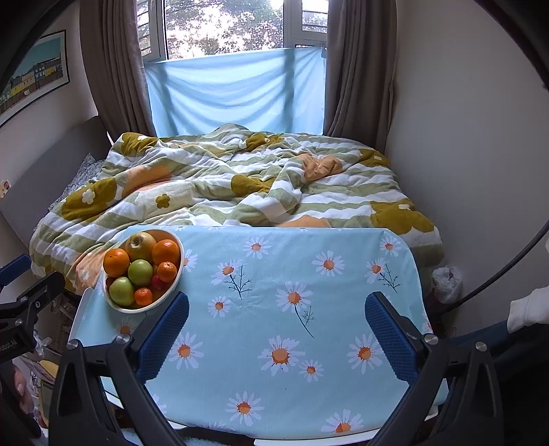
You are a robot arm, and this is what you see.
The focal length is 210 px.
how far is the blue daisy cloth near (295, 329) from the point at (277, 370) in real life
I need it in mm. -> Approximately 73 mm
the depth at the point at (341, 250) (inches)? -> Approximately 16.3 in
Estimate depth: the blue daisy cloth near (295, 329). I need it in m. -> Approximately 0.310 m
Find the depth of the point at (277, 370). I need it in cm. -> Approximately 26.5 cm
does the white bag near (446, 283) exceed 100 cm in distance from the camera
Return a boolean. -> False
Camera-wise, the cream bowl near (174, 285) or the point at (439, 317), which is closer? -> The cream bowl near (174, 285)
